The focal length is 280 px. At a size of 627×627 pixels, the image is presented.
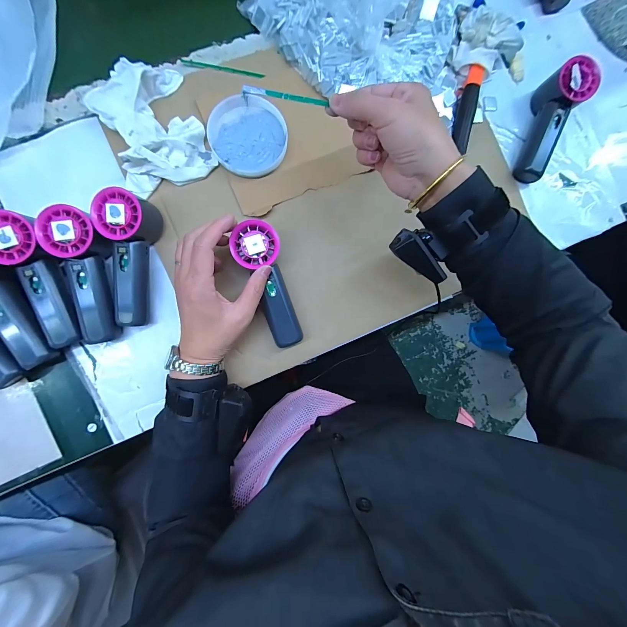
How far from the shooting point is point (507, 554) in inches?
6.28

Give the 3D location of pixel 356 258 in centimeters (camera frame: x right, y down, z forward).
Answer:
(6.1, -7.6, 38.8)

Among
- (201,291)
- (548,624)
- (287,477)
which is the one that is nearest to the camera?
(548,624)

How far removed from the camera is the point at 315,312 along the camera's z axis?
0.386 metres

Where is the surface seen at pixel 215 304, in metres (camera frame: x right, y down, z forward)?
(-0.102, -0.010, 0.290)

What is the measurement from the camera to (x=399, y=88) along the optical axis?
0.266 m

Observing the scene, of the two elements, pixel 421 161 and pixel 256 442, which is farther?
pixel 256 442

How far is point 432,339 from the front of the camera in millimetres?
1151

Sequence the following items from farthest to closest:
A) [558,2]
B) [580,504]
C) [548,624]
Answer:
[558,2]
[580,504]
[548,624]

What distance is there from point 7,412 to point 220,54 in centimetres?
54.6

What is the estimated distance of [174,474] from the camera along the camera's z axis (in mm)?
307

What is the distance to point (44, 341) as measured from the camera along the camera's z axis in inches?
12.87

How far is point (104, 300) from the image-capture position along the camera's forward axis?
330mm

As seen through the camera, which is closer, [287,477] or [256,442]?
[287,477]

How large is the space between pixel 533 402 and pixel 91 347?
1.687 ft

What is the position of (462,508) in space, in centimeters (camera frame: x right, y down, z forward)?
(10.0, 13.2, 18.7)

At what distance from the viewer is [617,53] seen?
0.438 metres

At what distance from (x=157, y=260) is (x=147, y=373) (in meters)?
0.148

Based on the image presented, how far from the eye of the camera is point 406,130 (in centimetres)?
24.2

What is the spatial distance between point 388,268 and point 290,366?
18.9 cm

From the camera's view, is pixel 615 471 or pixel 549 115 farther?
pixel 549 115

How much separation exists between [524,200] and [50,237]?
2.028 ft

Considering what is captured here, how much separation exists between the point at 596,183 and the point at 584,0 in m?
0.291
